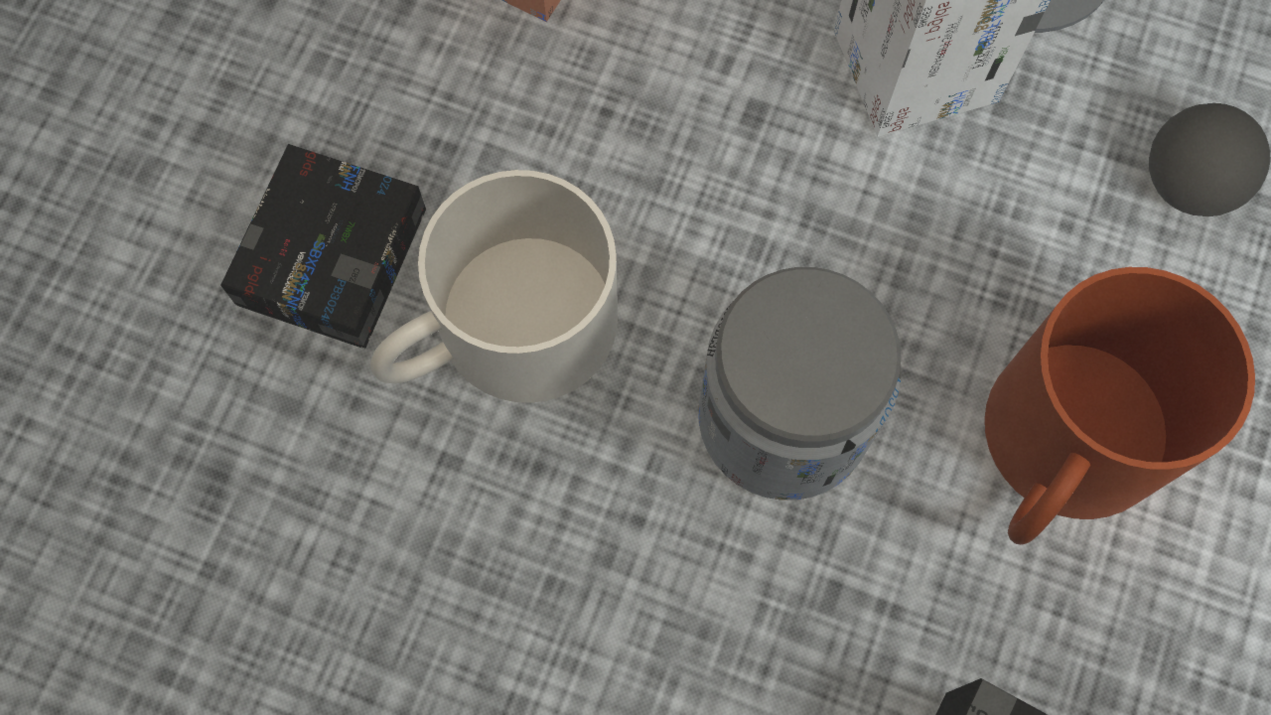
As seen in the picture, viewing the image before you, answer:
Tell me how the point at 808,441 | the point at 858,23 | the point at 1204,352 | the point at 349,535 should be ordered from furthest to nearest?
the point at 858,23 → the point at 349,535 → the point at 1204,352 → the point at 808,441

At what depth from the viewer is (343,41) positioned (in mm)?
756

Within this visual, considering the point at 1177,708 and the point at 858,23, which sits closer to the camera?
the point at 1177,708

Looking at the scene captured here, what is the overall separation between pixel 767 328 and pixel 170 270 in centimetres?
31.9

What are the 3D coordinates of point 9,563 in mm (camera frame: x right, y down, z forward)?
(-299, 98, 665)

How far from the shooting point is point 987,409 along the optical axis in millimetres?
686

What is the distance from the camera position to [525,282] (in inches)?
27.85

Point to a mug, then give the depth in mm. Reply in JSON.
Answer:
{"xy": [1123, 390], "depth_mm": 690}

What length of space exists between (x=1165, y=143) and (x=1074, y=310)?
117 millimetres

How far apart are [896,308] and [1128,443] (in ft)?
0.428

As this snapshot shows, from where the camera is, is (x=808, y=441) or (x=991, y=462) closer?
(x=808, y=441)

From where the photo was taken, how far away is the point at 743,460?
62.9cm

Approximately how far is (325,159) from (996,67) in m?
0.341

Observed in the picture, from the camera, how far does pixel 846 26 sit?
0.734 metres

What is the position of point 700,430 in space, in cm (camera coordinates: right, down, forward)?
(3.2, 3.6, 67.9)

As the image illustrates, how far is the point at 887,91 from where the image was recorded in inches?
27.62

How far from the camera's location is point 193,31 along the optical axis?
75.8cm

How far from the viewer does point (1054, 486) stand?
592mm
